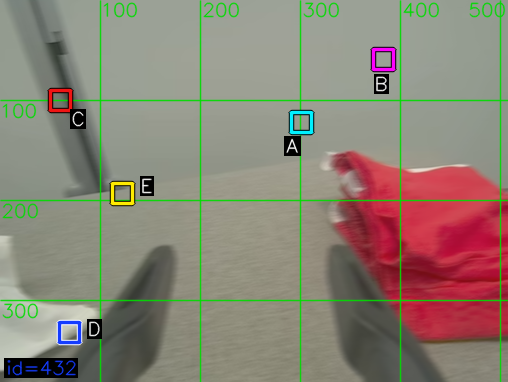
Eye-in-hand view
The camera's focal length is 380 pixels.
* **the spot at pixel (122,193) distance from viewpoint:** 16.5 inches
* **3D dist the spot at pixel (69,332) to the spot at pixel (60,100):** 21.8 inches
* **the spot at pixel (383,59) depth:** 29.2 inches
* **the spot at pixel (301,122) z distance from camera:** 30.3 inches
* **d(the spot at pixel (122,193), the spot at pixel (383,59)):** 22.2 inches
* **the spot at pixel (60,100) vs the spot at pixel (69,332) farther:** The spot at pixel (60,100)
